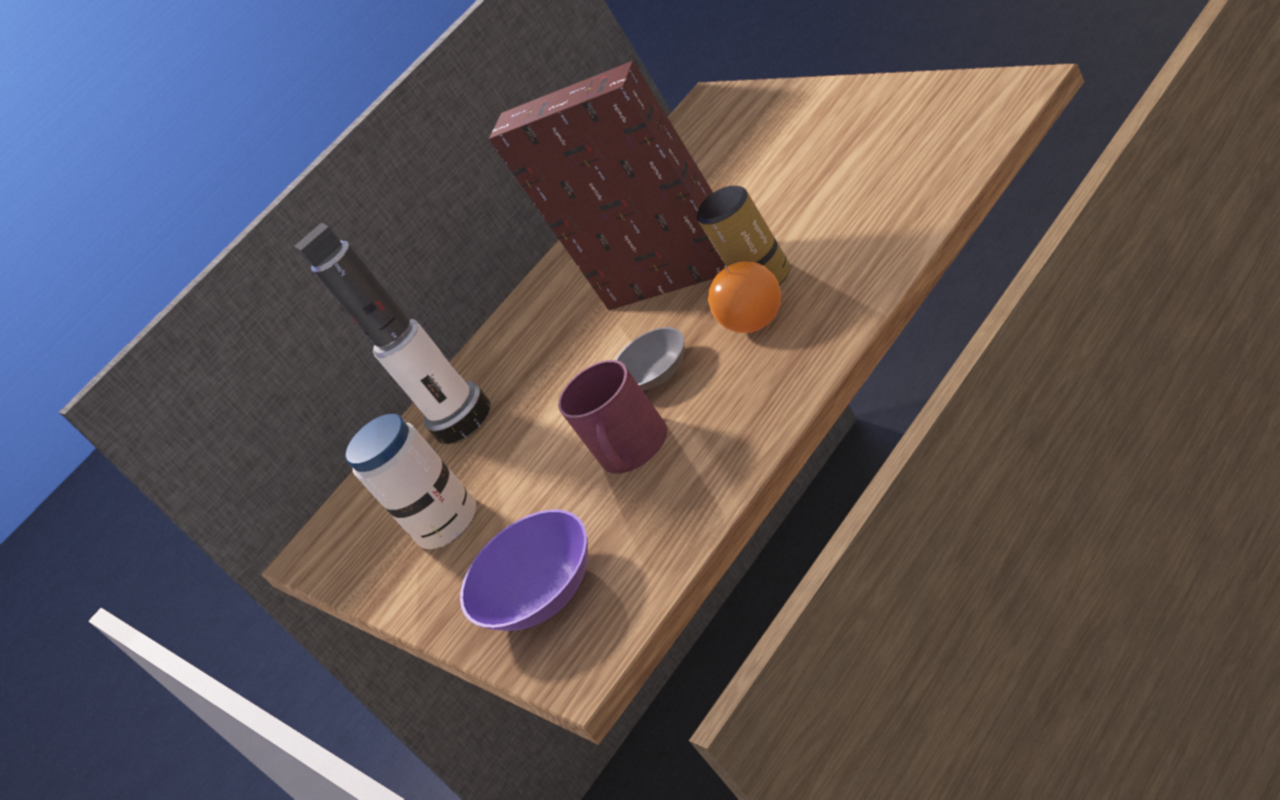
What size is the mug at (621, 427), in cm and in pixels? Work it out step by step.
Real span ~ 12.8 cm
Opposite edges: (580, 372), (647, 461)
Apparent span = sqrt((647 - 580)**2 + (461 - 372)**2) = 111 px
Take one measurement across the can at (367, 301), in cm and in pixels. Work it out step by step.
Real span ~ 13.3 cm
Opposite edges: (329, 256), (399, 339)
Apparent span = sqrt((399 - 329)**2 + (339 - 256)**2) = 109 px
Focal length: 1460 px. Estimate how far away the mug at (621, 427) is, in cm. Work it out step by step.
Distance = focal length * real span / apparent span = 1460 * 12.8 / 111 = 168.4 cm
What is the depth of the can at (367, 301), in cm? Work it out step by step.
Distance = focal length * real span / apparent span = 1460 * 13.3 / 109 = 178.1 cm
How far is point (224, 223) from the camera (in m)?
4.67
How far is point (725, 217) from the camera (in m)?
1.66
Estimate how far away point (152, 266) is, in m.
4.54
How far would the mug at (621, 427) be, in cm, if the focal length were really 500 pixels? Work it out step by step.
Distance = focal length * real span / apparent span = 500 * 12.8 / 111 = 57.7 cm
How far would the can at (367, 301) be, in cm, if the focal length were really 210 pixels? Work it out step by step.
Distance = focal length * real span / apparent span = 210 * 13.3 / 109 = 25.6 cm
